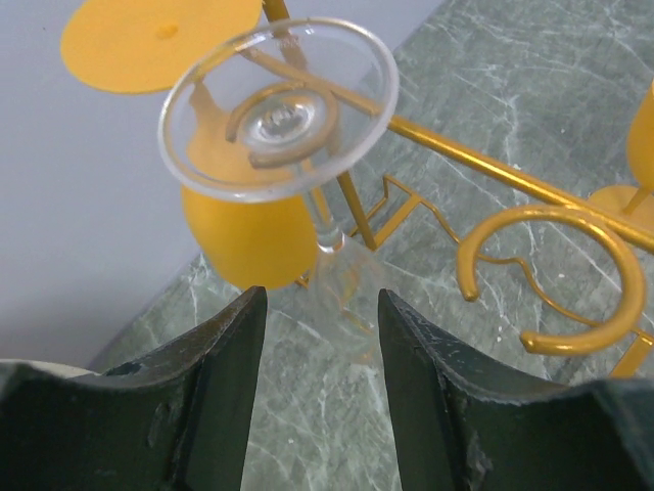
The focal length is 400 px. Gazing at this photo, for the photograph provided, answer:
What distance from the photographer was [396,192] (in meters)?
0.492

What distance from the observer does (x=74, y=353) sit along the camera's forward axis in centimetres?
45.6

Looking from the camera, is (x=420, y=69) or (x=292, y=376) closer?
(x=292, y=376)

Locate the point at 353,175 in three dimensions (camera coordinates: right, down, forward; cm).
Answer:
(3.5, -9.4, 52.0)

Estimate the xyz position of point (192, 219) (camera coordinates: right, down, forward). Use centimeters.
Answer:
(-7.3, -1.6, 21.9)

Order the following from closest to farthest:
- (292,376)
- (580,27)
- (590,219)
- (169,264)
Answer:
1. (590,219)
2. (292,376)
3. (169,264)
4. (580,27)

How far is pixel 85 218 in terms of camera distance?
1.260ft

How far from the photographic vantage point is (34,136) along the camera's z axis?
31.3 cm

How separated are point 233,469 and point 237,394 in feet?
0.067

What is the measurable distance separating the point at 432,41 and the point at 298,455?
587 millimetres

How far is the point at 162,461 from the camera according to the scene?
69mm

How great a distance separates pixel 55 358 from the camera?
17.42 inches

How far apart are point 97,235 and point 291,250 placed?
0.270 m

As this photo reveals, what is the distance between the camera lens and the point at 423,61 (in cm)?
58.4

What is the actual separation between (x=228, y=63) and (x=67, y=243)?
341 millimetres

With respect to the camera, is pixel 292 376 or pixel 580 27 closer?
pixel 292 376

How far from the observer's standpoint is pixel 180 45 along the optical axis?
0.140 meters
